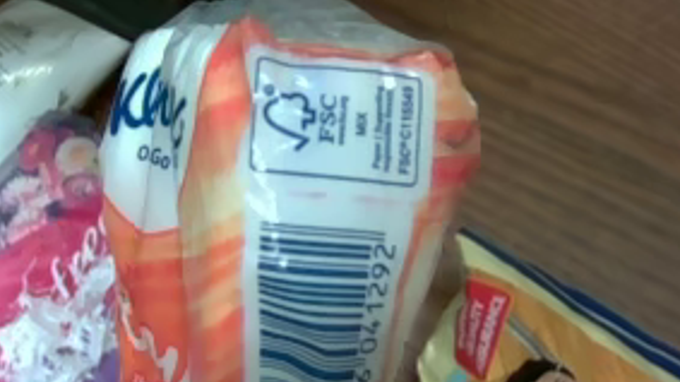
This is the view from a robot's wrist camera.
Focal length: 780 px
Q1. what is distance of the surface at (640,303) to the camera
Measure in centimeters.
A1. Close to 29.3 centimetres.

Q2. If you stretched a string from the surface at (628,253) straight to the surface at (613,164), how long would it be? Measure in centimeters.
A2. 3.7 centimetres

Q3. How much is the distance from the surface at (236,61) to the surface at (635,140)? Measure in centimeters.
A3. About 28.1 centimetres.

Q4. Tell me the distance between the surface at (366,121) and the surface at (640,303). Measure in centimeters.
A4. Somewhere around 25.6 centimetres.

Q5. Give the depth of the surface at (628,253) relative to the camera. Measure in centimeters.
A5. Around 30.0 centimetres.

Q6. Given 20 centimetres, is the surface at (366,121) nearer the camera than that? Return a boolean.
A6. true

Q7. From this vantage point, how far off is the surface at (635,140)? Measure in centimeters.
A7. Depth: 31.9 centimetres.

